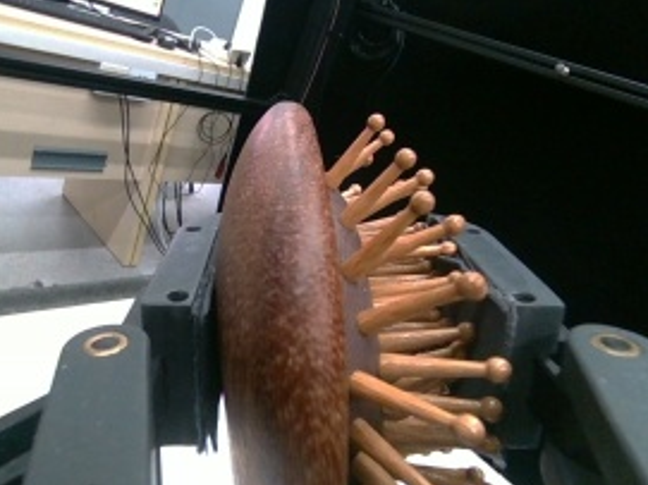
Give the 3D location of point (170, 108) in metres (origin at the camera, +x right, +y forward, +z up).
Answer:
(-0.468, 1.533, 0.408)

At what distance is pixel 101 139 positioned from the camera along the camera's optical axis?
56.69 inches

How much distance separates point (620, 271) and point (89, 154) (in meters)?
1.357

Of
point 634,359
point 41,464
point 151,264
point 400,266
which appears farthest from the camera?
point 151,264

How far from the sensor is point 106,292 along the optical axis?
1565 mm

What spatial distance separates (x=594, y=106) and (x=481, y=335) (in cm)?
116.9

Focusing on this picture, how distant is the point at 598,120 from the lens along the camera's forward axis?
109.7cm

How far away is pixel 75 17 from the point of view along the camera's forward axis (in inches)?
53.22

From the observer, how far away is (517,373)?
0.281 feet

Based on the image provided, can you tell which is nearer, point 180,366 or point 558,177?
point 180,366

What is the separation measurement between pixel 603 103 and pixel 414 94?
0.471 metres

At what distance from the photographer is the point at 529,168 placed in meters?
1.217

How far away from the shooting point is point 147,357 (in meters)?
0.070

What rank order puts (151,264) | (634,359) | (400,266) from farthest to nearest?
(151,264) → (400,266) → (634,359)

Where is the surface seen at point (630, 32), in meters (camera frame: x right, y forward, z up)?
(0.586, 1.041, 0.407)

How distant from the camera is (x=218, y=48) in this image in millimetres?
1727

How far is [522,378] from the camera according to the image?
0.282 feet

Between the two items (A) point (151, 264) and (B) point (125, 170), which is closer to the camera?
(B) point (125, 170)

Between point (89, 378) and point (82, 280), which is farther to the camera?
point (82, 280)

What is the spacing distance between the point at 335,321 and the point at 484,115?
1303 millimetres

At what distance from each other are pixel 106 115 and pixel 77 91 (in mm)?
107

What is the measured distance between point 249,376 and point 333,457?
0.59 inches

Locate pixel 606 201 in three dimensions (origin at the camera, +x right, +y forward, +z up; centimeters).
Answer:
(57.4, 111.4, 8.4)
